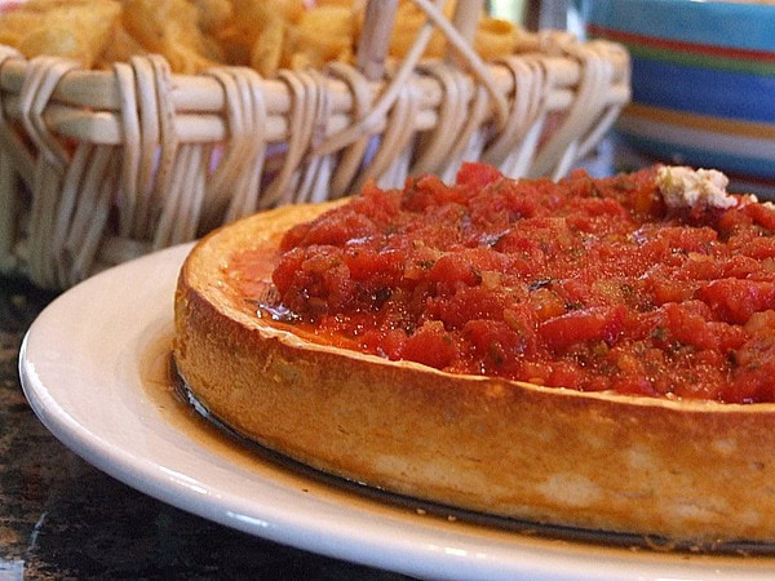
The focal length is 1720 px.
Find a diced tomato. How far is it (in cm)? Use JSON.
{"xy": [581, 327], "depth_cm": 48.9}
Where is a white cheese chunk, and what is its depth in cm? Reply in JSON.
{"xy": [694, 187], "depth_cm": 57.8}
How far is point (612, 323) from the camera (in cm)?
49.2
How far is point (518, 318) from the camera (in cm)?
48.8
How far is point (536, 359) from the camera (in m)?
0.486
